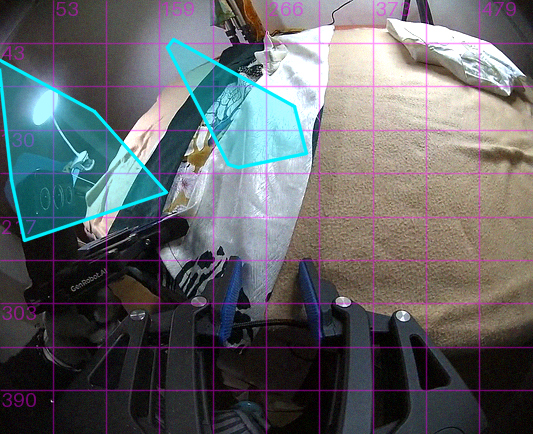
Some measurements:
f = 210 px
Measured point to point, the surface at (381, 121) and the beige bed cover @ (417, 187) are 74 mm apart.
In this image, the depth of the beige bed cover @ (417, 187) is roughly 116 mm.
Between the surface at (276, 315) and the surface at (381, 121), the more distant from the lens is the surface at (381, 121).
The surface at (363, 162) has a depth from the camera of 142 mm.
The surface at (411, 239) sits 105 mm from the camera.
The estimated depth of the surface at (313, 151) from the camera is 156 mm.
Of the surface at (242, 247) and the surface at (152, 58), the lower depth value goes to the surface at (242, 247).
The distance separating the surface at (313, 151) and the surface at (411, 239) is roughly 98 mm.
